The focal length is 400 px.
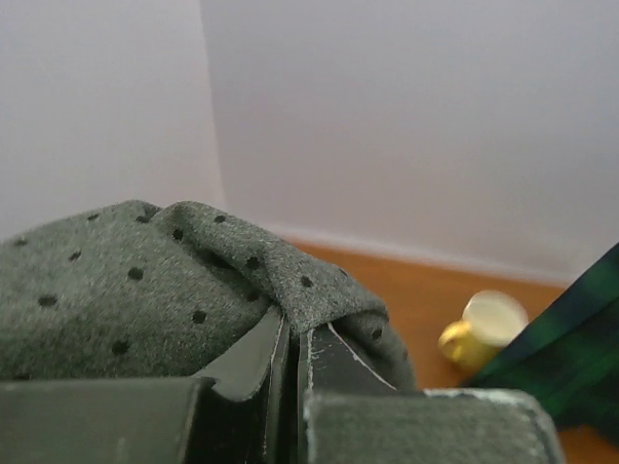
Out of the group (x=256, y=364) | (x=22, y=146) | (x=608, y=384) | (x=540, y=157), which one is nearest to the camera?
(x=256, y=364)

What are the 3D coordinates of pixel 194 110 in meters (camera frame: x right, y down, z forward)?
(-0.184, -0.195, 0.648)

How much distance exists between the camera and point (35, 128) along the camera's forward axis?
1.211 feet

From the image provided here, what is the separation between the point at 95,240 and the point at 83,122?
0.354m

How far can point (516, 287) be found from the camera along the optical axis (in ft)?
2.472

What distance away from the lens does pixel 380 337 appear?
0.128 metres

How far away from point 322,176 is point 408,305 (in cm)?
28.0

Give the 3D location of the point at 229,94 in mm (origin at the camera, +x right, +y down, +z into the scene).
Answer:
(-132, -226, 668)

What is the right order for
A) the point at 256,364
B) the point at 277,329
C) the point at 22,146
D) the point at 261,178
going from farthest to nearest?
the point at 261,178 → the point at 22,146 → the point at 277,329 → the point at 256,364

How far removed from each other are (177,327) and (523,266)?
0.774m

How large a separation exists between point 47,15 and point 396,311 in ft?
2.024

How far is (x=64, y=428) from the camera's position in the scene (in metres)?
0.032

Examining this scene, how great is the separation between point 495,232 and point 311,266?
0.683 meters

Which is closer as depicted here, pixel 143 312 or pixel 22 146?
pixel 143 312

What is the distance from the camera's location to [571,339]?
1.414 feet

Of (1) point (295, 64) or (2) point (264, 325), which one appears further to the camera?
(1) point (295, 64)

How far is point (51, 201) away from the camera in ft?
1.316

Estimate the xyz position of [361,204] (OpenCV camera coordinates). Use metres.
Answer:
(0.098, -0.050, 0.742)

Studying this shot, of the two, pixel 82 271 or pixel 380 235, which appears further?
pixel 380 235

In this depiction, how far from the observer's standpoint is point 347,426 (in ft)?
0.102

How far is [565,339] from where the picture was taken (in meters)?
0.434

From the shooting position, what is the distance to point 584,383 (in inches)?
17.34

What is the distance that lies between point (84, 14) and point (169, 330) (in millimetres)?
416
